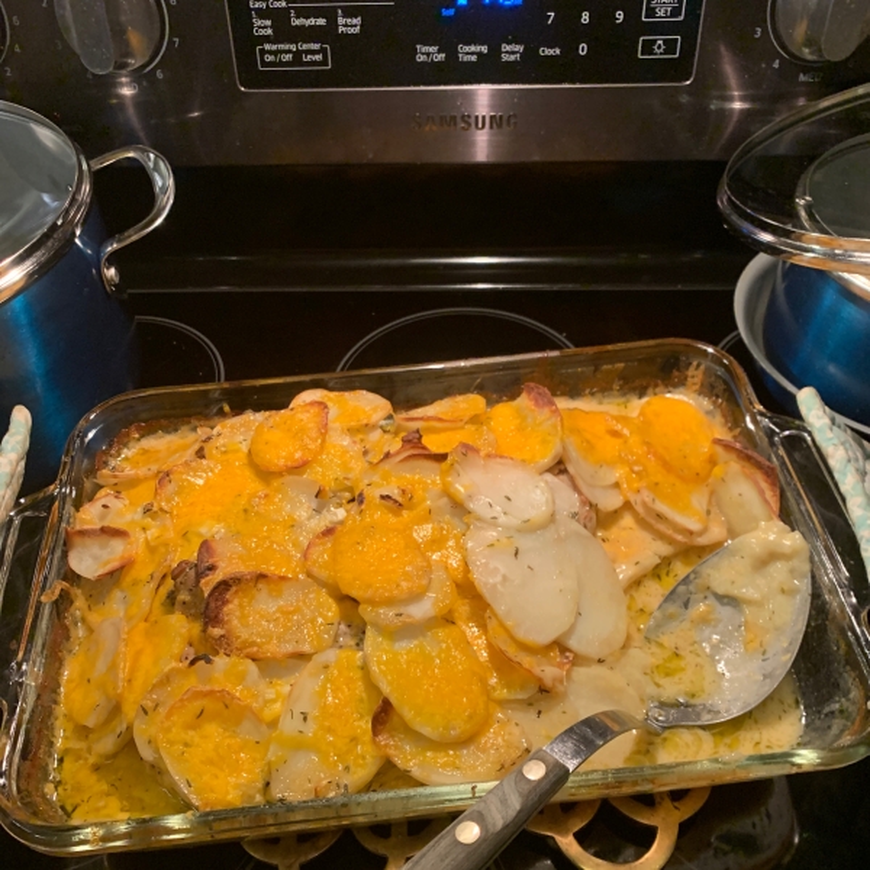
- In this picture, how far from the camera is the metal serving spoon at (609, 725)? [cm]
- About 52.3 centimetres
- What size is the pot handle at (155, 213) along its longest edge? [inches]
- About 3.1 inches
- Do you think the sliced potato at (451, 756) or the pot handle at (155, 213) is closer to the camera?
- The sliced potato
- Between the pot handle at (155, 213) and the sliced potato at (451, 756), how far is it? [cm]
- About 31.5 centimetres
